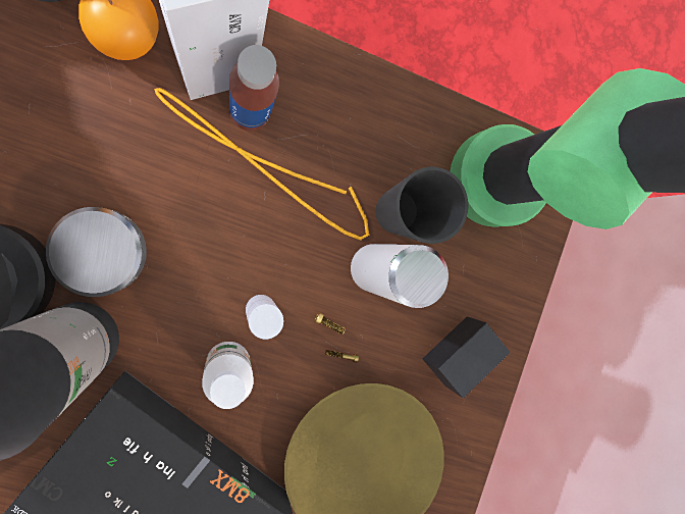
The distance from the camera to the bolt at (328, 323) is 50.8 centimeters.
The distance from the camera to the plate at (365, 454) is 52.9 centimeters.
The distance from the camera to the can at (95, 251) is 42.6 centimeters.
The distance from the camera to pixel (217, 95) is 48.1 centimeters.
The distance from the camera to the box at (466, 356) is 51.0 centimeters.
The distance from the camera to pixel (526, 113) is 134.2 centimeters.
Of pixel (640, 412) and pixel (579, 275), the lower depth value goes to pixel (640, 412).
